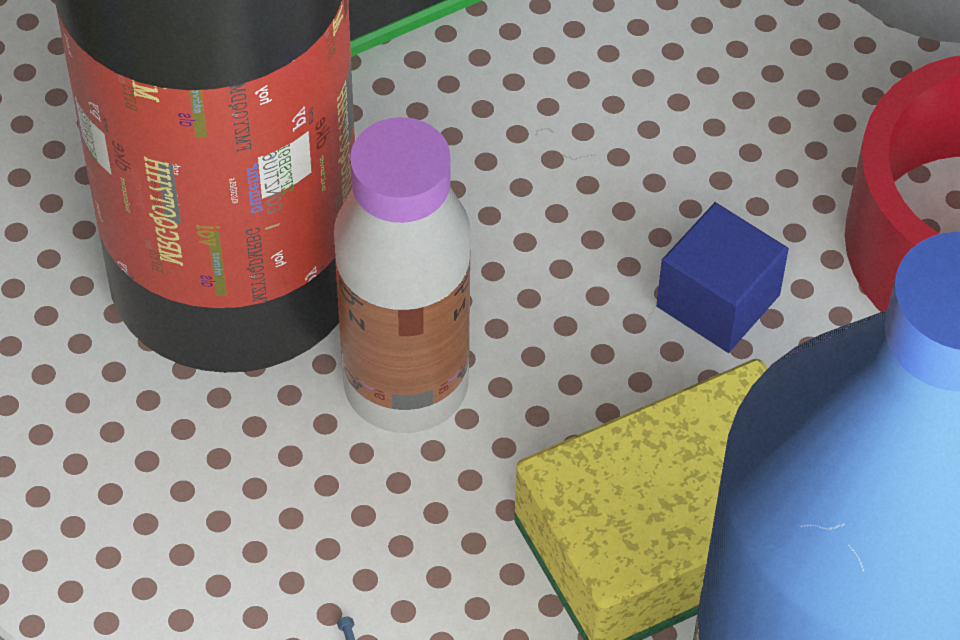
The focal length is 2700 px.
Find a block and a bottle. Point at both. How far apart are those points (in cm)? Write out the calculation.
Block: at (721, 277), depth ~ 90.2 cm
Bottle: at (403, 279), depth ~ 82.8 cm
Gap in the image plane ~ 10.4 cm
Depth gap = 90.2 - 82.8 = 7.4 cm
Total distance = sqrt(gap in the image plane**2 + depth gap**2) = sqrt(10.4**2 + 7.4**2) = 12.8 cm
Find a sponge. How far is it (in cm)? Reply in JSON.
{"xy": [632, 509], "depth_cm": 84.5}
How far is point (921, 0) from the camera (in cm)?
98.3
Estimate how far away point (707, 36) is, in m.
0.998
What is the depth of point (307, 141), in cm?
82.9
